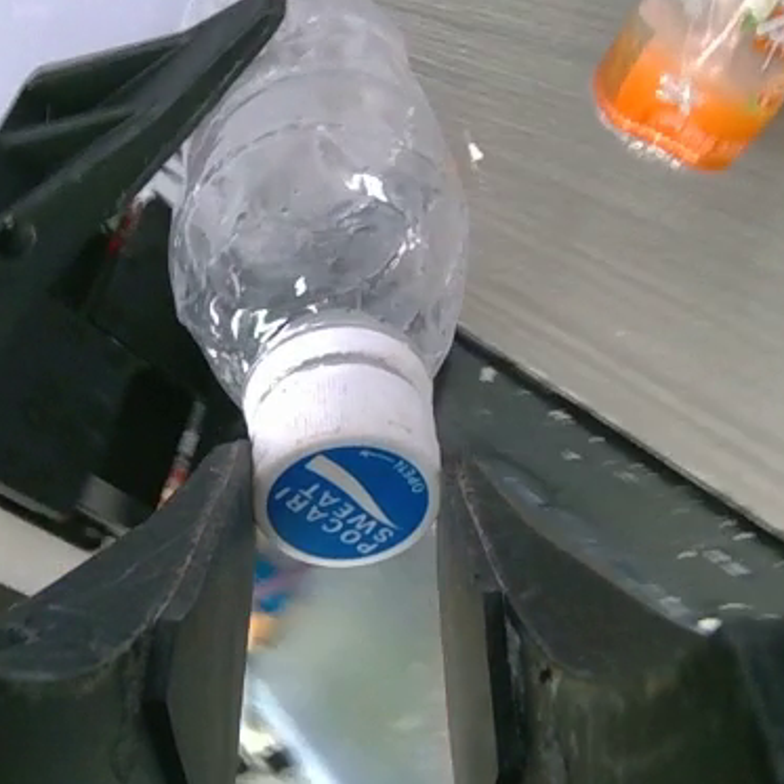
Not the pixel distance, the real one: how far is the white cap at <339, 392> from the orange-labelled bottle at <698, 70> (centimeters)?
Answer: about 22.8 cm
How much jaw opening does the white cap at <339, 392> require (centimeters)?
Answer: about 2.8 cm
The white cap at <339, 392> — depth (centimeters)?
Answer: about 14.0 cm
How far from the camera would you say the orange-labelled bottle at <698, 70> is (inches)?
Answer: about 12.1 in
